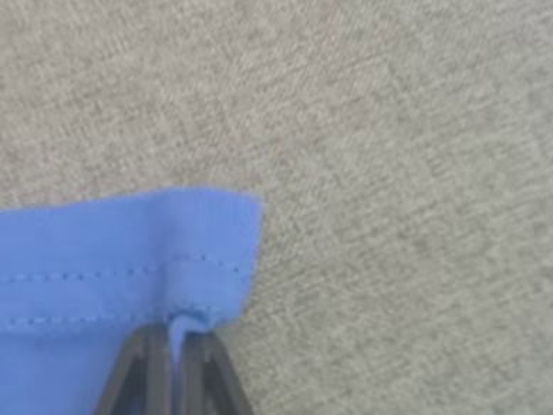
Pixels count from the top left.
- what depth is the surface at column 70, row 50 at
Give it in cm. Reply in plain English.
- 13.3cm.
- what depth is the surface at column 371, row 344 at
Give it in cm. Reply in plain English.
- 11.1cm.
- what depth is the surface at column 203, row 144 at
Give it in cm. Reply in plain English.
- 12.5cm.
